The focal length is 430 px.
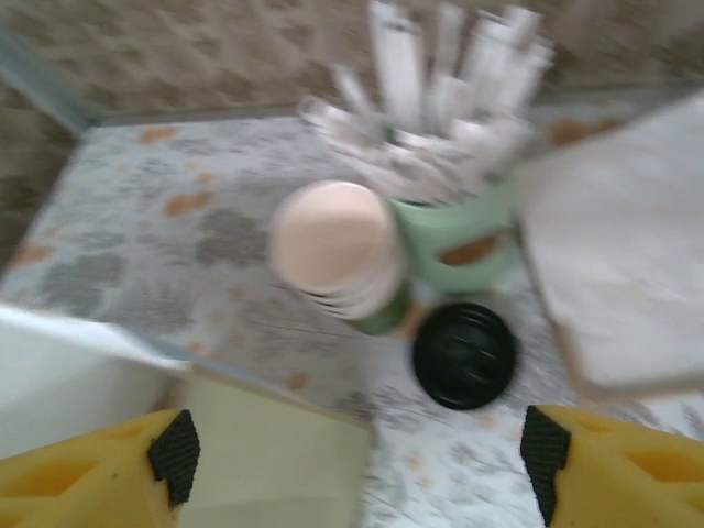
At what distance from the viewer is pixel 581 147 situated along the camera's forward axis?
38.3 cm

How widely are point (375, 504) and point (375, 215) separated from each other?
0.245 m

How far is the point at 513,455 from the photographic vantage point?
34.4 centimetres

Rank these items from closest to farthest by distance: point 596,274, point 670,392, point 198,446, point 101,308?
point 198,446
point 670,392
point 596,274
point 101,308

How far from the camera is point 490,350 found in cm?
36.4

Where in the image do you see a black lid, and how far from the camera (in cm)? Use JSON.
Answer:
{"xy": [464, 354], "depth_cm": 36.9}

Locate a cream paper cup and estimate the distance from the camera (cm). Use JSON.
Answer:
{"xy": [336, 248], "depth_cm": 30.0}

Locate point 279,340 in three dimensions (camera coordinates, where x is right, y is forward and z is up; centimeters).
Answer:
(-8.0, 45.6, -8.1)

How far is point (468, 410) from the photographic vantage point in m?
0.344

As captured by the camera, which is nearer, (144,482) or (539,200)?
(144,482)

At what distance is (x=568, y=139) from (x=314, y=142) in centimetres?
30.5

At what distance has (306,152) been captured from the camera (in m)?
0.566

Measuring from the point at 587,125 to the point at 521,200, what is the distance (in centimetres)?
14.2

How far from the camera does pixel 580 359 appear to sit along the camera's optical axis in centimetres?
31.3

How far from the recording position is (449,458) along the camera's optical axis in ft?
1.174

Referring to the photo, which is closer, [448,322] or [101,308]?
[448,322]

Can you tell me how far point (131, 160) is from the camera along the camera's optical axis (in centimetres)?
68.1

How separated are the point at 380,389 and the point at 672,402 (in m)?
0.233

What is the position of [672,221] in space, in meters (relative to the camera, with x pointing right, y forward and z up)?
(0.257, 0.344, 0.034)
